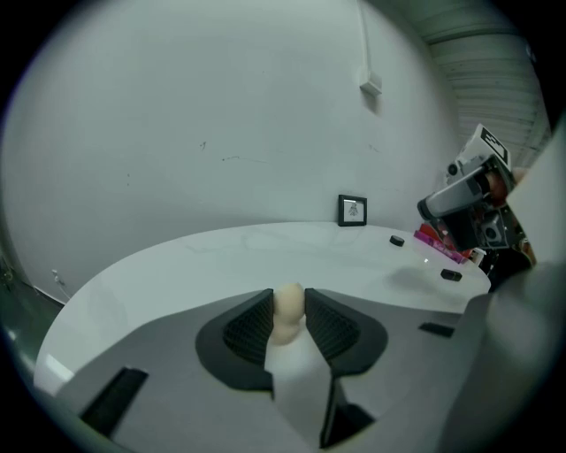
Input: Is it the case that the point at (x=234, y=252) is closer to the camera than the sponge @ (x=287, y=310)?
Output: no
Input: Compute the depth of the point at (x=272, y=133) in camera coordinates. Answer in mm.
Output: about 327 mm
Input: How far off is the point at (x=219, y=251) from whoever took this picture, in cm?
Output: about 24.7 cm
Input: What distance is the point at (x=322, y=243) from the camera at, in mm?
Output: about 328 mm
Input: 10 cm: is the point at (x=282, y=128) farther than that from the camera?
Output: yes
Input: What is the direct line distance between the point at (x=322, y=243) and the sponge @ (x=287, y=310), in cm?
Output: about 24.4 cm
